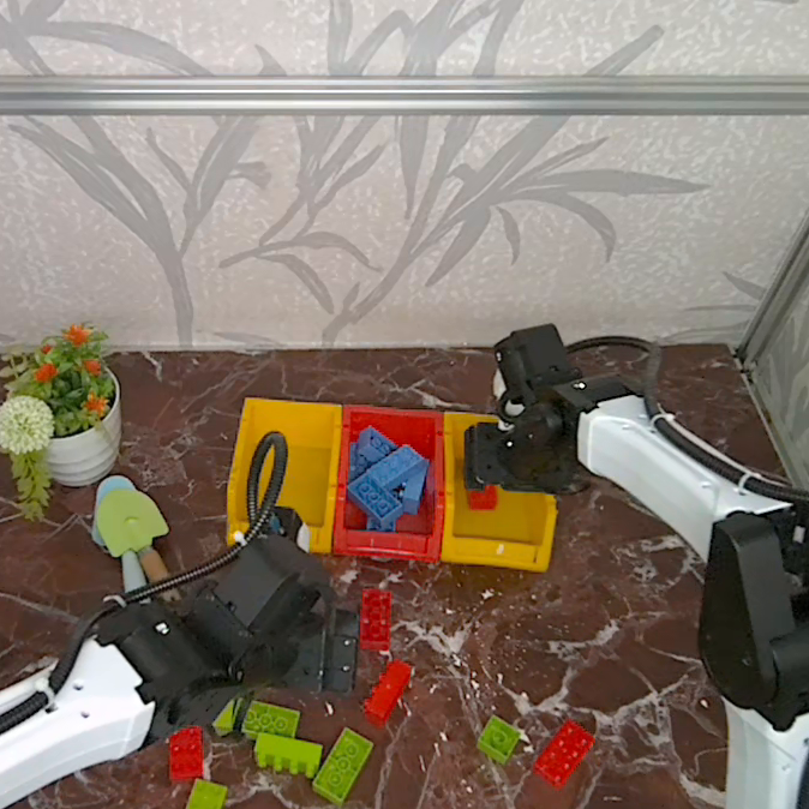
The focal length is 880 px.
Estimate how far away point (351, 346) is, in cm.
126.5
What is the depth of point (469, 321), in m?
1.25
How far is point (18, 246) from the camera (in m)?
1.14
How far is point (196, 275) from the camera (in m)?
1.18
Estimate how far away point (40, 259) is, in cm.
115.5
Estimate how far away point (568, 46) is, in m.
0.95
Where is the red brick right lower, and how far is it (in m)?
(564, 753), 0.860 m
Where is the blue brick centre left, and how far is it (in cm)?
(378, 505), 101.4 cm
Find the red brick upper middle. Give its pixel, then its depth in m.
(376, 607), 0.964 m
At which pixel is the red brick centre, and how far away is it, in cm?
(387, 693), 89.3 cm
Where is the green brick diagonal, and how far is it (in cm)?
(343, 766), 85.2 cm
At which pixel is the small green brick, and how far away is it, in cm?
(498, 738), 87.3 cm
